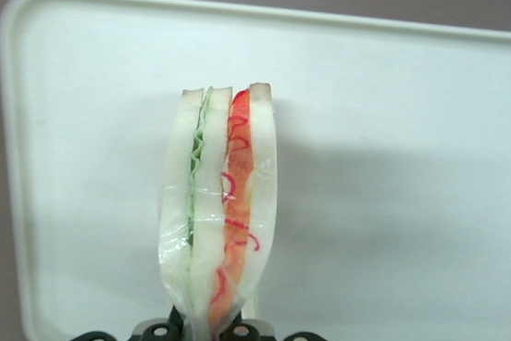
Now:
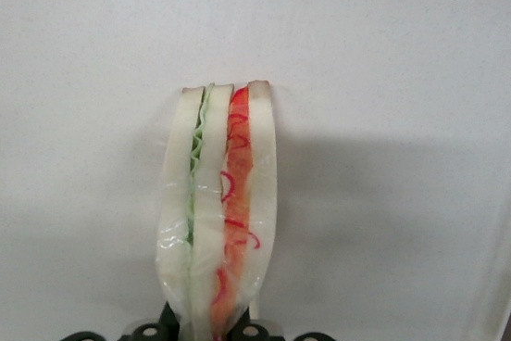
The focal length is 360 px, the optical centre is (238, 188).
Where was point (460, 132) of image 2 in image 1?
out of view
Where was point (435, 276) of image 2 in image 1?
[483, 297]
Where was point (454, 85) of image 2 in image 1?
[509, 137]
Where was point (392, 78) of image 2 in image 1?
[455, 130]
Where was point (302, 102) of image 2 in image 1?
[377, 147]
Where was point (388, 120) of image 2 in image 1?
[449, 165]
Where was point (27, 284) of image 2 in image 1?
[129, 289]
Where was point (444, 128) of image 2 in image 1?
[498, 172]
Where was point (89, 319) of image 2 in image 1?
hidden
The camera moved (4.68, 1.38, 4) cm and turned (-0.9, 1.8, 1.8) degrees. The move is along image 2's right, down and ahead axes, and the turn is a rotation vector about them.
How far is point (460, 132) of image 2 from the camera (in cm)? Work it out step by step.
Match in image 1: out of view, so can't triangulate
Depth ≈ 19.5 cm
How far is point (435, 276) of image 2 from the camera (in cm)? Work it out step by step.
Match in image 1: (483, 297)
Lens distortion: small
Without the rotation = (483, 297) rotated by (0.9, -1.8, -1.8) degrees = (469, 281)
Disparity in x = 469 − 435 = 34 px
Pixels from centre = 469 − 238 = 231 px
Depth = (focal length × move right − pixels from centre × move ahead) / disparity = (360 × 4.68 − 231 × 4) / 34 = (1684.8 − 924) / 34 = 760.8 / 34 = 22.4 cm
